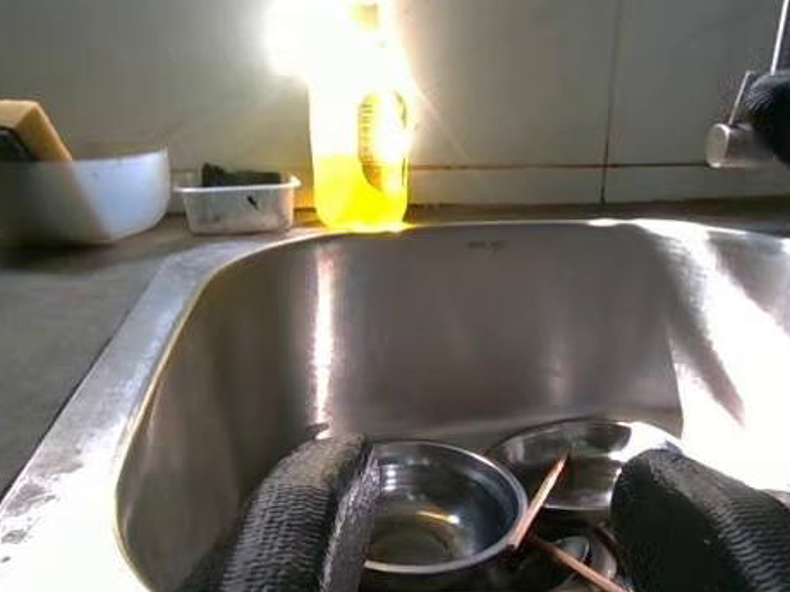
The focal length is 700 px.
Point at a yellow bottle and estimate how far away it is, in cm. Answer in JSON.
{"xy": [358, 100], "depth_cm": 50.4}
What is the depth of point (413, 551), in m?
0.479
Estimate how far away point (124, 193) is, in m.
0.458
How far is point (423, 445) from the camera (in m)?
0.545
